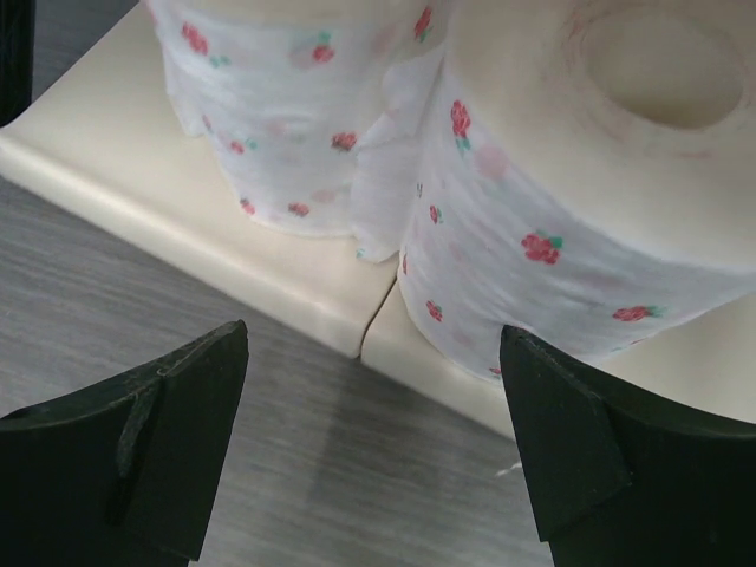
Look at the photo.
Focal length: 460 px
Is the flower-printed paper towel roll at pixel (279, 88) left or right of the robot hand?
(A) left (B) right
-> (A) left
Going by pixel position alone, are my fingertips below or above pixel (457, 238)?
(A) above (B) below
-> (B) below
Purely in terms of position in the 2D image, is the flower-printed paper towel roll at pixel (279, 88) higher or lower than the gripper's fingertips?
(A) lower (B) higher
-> (B) higher
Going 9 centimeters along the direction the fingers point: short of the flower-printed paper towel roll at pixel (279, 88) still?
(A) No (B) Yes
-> (A) No
